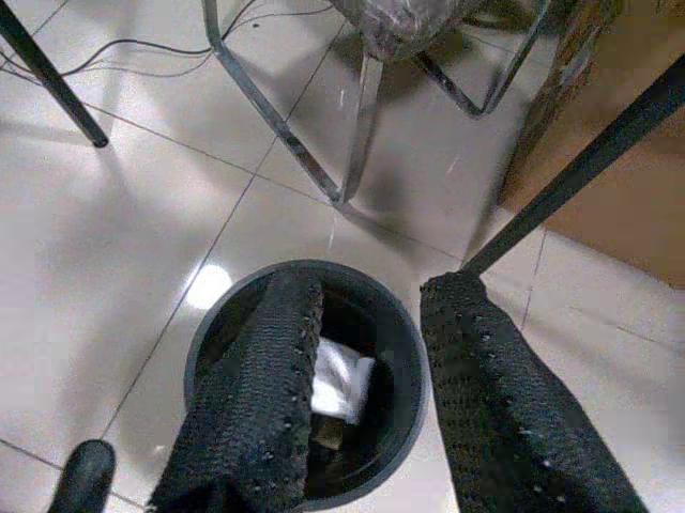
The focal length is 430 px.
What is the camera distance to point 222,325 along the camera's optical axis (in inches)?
18.28

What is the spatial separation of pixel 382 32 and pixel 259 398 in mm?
406

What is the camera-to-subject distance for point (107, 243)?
703mm

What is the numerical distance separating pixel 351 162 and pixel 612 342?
51.3 centimetres

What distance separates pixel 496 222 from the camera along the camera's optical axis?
771 millimetres

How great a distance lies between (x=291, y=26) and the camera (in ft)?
2.90

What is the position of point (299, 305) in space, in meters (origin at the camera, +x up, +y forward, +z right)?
(-0.010, 0.079, -0.007)

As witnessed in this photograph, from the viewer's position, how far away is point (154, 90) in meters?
0.81

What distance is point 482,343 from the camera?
70 millimetres

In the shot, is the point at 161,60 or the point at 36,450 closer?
the point at 36,450

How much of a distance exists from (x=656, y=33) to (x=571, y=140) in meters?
0.16

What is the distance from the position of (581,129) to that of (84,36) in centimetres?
88.8

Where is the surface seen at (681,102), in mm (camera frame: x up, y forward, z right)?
(111, 319, 251)

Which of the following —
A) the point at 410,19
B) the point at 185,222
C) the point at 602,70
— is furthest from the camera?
the point at 185,222

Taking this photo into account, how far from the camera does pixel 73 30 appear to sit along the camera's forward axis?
839 millimetres

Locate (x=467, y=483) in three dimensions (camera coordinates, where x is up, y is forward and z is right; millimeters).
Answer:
(-38, 70, 21)

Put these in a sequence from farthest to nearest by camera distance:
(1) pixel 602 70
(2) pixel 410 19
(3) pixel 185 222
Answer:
(3) pixel 185 222 → (1) pixel 602 70 → (2) pixel 410 19

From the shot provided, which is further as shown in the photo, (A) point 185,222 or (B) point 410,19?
(A) point 185,222

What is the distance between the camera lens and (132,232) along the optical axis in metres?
0.71

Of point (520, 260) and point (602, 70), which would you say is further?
point (520, 260)

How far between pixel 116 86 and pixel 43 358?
1.620 ft

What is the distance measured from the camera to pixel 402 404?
0.46 m

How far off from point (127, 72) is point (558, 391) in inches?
36.97
